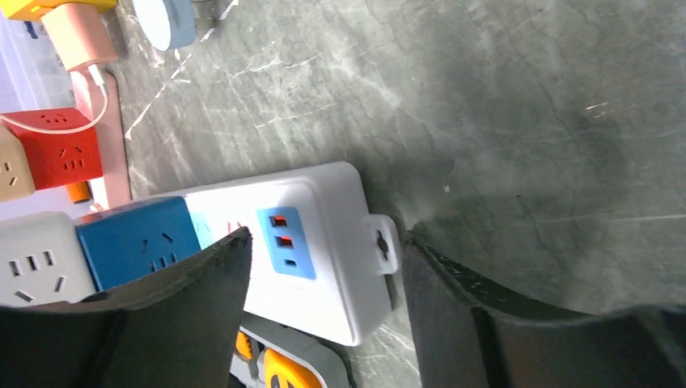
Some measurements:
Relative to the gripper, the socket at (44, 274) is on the left.
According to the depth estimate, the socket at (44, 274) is 0.172 metres from the camera.
